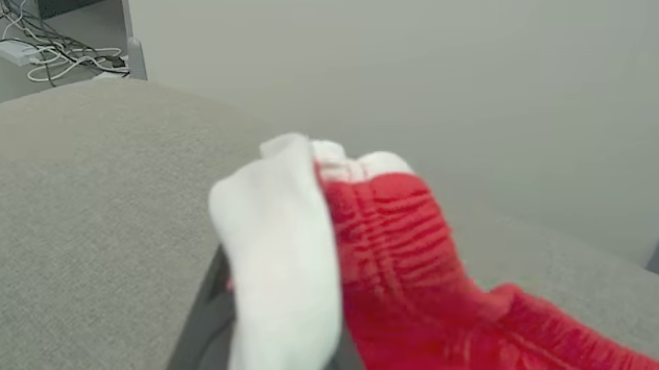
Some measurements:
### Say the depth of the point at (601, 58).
537 mm.

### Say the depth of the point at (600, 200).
592 mm.

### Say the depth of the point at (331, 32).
723 mm.

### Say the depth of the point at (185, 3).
891 mm.

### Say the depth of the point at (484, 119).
636 mm.

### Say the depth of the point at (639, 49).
515 mm.

